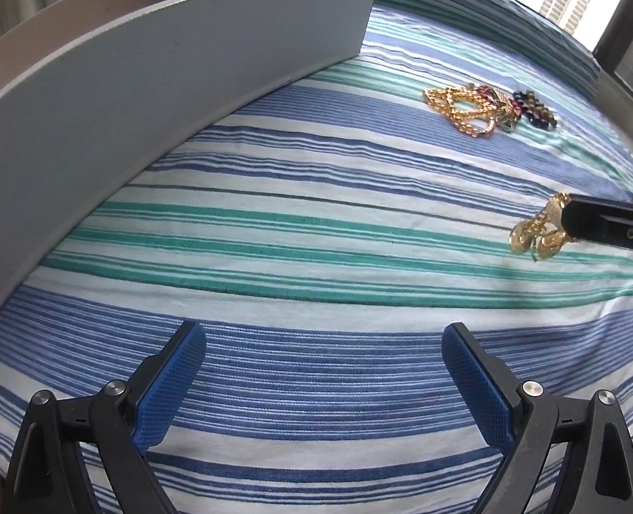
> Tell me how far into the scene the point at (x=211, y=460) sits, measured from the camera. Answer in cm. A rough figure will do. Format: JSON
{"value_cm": 10}
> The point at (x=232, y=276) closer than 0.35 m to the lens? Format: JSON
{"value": true}
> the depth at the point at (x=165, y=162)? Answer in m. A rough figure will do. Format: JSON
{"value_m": 0.17}
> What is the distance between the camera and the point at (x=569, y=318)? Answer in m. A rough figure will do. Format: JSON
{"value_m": 0.16}
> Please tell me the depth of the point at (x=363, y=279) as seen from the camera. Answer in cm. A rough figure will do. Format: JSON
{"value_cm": 15}
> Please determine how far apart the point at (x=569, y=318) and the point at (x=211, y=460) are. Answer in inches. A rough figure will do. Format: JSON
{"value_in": 9}
